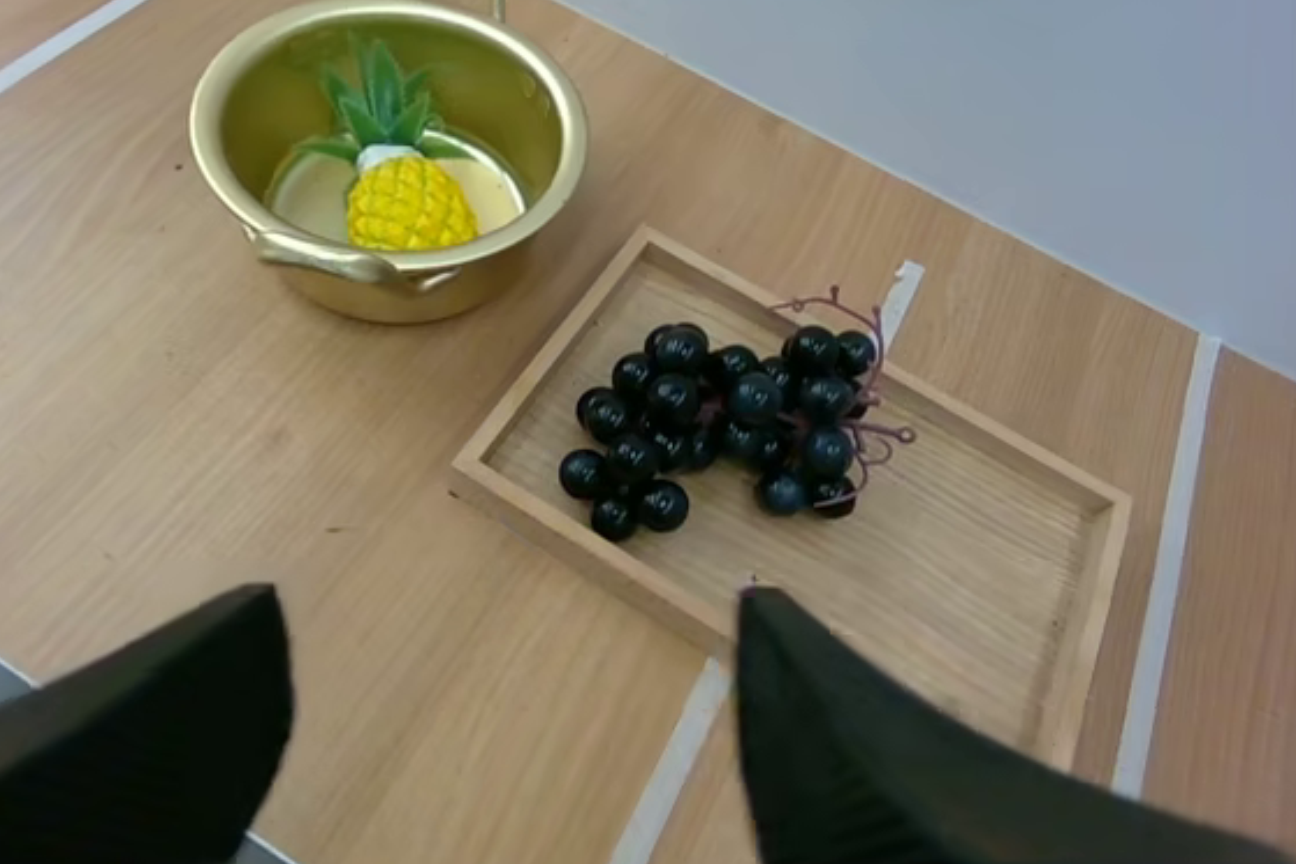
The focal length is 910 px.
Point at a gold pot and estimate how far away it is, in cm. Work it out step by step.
Position in the image: (501, 96)
Edges: (311, 4), (488, 295)
Size in pixels = sqrt((488 - 311)^2 + (295 - 4)^2) = 341 px
Real size: about 15.8 cm
Distance from the camera = focal length * real size / size in pixels = 910 * 15.8 / 341 = 42.2 cm
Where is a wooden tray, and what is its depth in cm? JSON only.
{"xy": [970, 570], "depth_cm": 38.7}
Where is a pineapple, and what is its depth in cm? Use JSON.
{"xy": [404, 202], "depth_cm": 37.7}
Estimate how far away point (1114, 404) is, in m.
0.460
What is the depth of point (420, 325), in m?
0.415
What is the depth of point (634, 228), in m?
0.468
